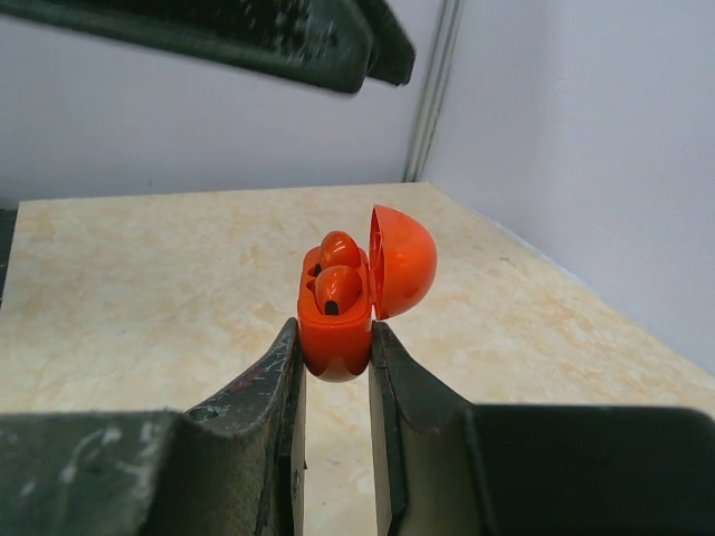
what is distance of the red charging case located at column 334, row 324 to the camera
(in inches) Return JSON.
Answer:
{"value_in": 4.4}
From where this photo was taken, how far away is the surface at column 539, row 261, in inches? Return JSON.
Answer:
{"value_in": 27.3}
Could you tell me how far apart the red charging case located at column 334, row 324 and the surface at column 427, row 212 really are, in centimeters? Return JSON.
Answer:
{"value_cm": 70.0}
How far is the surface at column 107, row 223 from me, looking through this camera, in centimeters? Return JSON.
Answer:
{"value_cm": 58.0}
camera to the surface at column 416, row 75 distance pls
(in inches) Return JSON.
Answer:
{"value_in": 33.1}
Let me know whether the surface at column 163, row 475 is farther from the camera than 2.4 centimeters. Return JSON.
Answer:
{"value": true}
